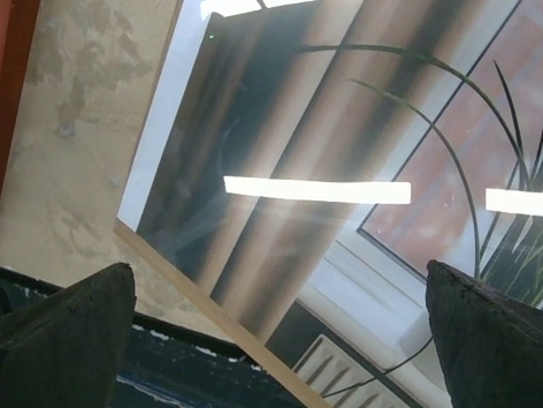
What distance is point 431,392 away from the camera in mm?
250

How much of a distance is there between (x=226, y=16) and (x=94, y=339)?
16.5 centimetres

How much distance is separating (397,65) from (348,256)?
0.095 metres

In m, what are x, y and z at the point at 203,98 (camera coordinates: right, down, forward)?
(-0.035, -0.054, 0.256)

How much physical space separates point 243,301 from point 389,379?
0.302 ft

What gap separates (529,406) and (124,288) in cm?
10.1

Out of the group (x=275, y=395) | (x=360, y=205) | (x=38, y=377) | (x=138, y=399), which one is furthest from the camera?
(x=138, y=399)

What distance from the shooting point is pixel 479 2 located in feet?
0.569

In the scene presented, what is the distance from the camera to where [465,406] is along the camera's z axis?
0.376 ft

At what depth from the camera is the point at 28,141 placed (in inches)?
14.34

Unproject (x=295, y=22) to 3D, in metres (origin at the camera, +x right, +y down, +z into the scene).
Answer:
(0.010, -0.078, 0.213)

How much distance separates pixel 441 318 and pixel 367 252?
107mm

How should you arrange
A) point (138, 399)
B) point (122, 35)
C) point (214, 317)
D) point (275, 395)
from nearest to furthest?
1. point (122, 35)
2. point (214, 317)
3. point (275, 395)
4. point (138, 399)

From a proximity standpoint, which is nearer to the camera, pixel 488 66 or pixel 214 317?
pixel 488 66

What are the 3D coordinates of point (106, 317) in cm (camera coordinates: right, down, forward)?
(-4.1, 2.8, 12.5)

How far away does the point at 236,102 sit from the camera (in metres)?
0.245

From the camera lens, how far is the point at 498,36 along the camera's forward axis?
0.174 meters

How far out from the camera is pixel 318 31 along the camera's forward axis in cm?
21.0

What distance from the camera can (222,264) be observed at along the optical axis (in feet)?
0.966

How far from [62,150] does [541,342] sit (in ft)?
1.083

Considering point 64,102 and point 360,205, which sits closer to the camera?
point 360,205

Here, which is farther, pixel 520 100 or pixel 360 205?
pixel 360 205

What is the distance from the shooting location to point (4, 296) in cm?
49.6
